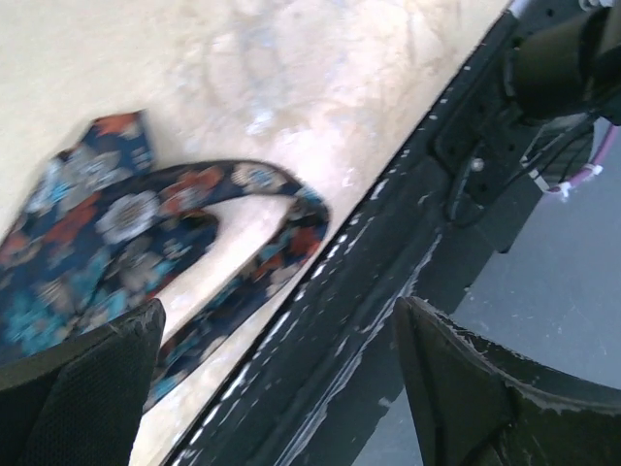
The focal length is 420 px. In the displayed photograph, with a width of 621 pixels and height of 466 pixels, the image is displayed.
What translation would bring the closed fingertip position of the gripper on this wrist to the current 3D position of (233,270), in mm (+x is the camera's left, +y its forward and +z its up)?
(38, 106, 4)

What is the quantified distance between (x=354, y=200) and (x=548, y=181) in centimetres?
18.0

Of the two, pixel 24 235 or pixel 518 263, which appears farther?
pixel 518 263

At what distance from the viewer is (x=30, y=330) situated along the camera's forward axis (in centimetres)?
19.5

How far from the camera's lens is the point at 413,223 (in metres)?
0.297

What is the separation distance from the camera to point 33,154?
205mm

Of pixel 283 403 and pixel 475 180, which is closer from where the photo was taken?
pixel 283 403

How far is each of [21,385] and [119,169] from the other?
140 mm

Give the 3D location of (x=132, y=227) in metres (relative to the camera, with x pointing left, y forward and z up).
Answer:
(0.077, 0.178, 0.002)

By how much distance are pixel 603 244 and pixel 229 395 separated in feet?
1.171

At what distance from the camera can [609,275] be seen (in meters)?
0.391

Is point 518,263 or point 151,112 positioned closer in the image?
point 151,112

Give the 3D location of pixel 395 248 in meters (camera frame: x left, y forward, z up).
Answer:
(-0.059, 0.293, -0.011)

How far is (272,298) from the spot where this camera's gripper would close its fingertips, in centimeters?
12.0

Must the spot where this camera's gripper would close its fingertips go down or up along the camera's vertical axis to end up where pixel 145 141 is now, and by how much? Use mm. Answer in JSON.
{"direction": "up", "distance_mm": 71}

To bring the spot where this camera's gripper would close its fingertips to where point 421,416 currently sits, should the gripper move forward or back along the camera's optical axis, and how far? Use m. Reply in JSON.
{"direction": "back", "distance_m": 0.022}

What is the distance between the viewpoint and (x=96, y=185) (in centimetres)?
19.3

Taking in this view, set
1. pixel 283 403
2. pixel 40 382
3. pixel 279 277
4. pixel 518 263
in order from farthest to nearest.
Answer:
pixel 518 263
pixel 283 403
pixel 279 277
pixel 40 382

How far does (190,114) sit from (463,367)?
199 millimetres

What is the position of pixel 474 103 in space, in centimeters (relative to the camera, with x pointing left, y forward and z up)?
(-11.8, 30.1, 9.3)

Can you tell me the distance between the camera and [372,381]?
29.2 cm

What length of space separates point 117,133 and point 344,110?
0.141 m

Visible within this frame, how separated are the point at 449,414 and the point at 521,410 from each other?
0.037 meters

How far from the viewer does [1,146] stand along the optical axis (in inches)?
7.85

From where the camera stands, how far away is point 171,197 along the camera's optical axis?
0.613ft

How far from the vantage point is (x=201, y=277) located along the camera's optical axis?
24.6 centimetres

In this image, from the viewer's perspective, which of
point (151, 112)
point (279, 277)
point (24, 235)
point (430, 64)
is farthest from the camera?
point (430, 64)
